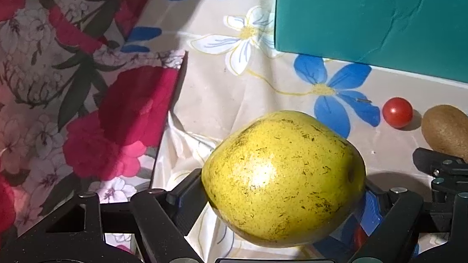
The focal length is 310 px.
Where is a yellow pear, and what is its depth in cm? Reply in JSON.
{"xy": [285, 179], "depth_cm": 10.3}
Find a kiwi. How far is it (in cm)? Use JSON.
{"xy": [449, 132], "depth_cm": 21.5}
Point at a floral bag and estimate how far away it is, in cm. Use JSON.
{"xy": [48, 113], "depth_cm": 22.6}
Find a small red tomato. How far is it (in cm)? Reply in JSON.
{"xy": [398, 111], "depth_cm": 24.5}
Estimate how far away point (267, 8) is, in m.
0.358
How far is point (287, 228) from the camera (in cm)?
10.2
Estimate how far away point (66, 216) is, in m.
0.074
